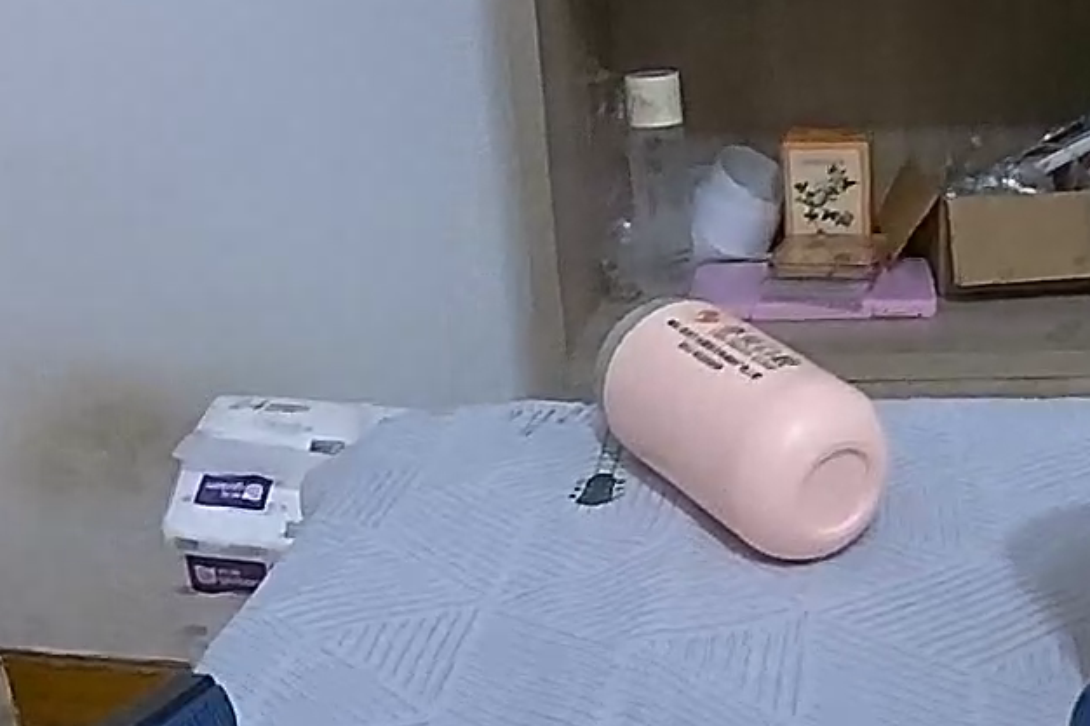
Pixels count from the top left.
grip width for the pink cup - 6 cm
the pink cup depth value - 40 cm
